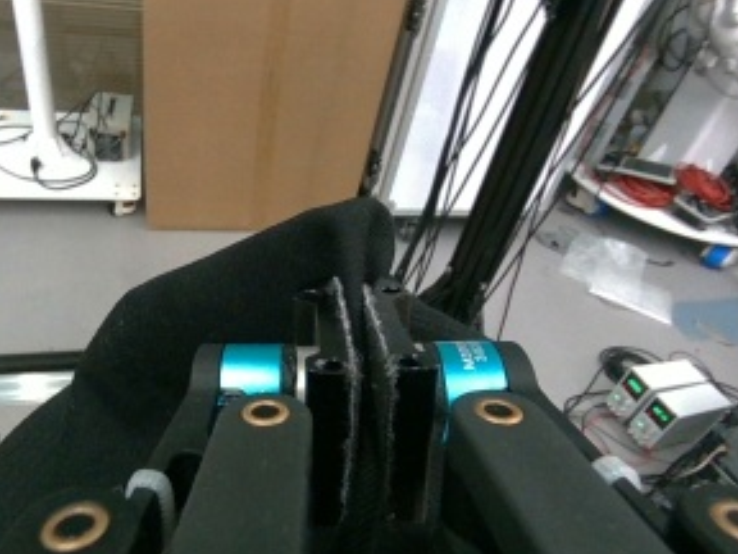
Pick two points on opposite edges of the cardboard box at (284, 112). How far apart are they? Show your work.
Physical size ≈ 73.0 cm
Opposite edges: (144, 112), (375, 112)
Size in pixels = 375 - 144 = 231 px
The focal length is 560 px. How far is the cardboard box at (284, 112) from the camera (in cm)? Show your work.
Distance = focal length · physical size / size in pixels = 560 · 73.0 / 231 = 177.0 cm
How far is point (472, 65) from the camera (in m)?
1.006
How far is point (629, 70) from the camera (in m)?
2.417
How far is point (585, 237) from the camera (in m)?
2.366
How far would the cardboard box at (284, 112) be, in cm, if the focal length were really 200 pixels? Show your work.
Distance = focal length · physical size / size in pixels = 200 · 73.0 / 231 = 63.2 cm
